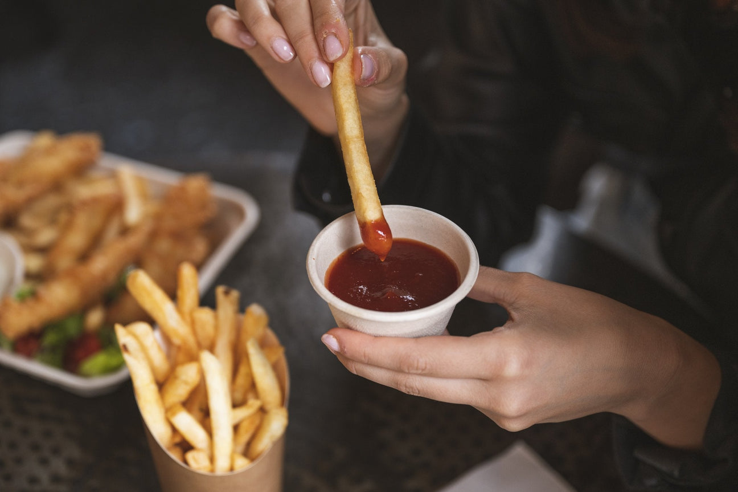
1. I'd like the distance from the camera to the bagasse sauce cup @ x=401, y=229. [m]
approx. 0.349 meters
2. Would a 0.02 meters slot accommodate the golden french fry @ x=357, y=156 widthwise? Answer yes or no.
yes
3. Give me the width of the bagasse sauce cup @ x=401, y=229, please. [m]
approx. 0.069 meters
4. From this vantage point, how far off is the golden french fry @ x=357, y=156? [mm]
approx. 323 millimeters
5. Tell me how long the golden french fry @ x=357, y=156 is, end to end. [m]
approx. 0.091 meters
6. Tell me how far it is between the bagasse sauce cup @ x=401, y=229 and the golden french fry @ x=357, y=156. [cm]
approx. 4.3 centimeters
